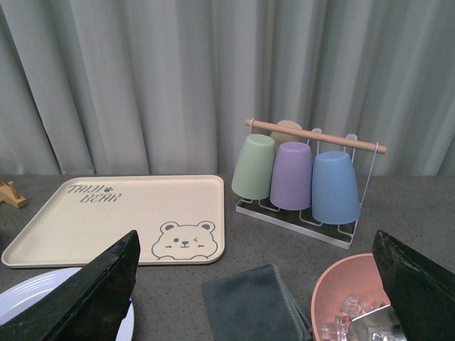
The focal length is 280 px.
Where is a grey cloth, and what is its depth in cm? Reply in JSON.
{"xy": [252, 305], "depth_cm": 39.5}
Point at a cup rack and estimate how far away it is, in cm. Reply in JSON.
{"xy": [301, 222], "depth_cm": 55.3}
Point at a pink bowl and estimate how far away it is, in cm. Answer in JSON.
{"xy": [352, 276], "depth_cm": 36.2}
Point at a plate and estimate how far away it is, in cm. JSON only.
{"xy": [19, 298], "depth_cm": 39.0}
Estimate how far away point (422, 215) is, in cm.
58.2
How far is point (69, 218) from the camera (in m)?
0.581
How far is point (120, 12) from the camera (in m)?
0.542
